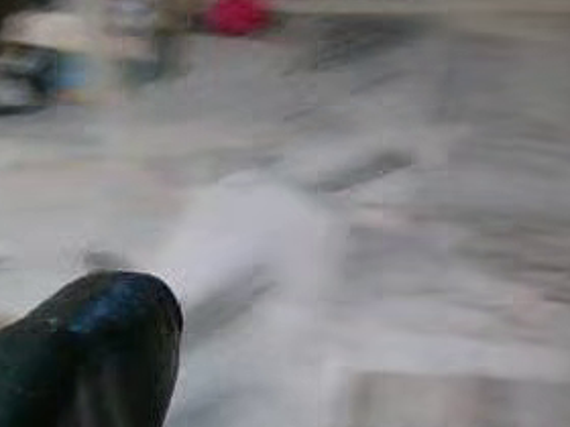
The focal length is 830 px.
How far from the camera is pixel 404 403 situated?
1082mm

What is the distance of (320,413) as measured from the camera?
3.568 feet

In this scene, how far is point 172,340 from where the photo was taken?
104mm

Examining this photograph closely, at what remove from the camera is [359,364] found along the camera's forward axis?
1150mm

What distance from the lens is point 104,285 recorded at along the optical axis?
0.100 m

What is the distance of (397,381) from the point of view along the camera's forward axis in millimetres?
1115

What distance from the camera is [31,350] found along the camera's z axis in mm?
78

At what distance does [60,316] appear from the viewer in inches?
3.44
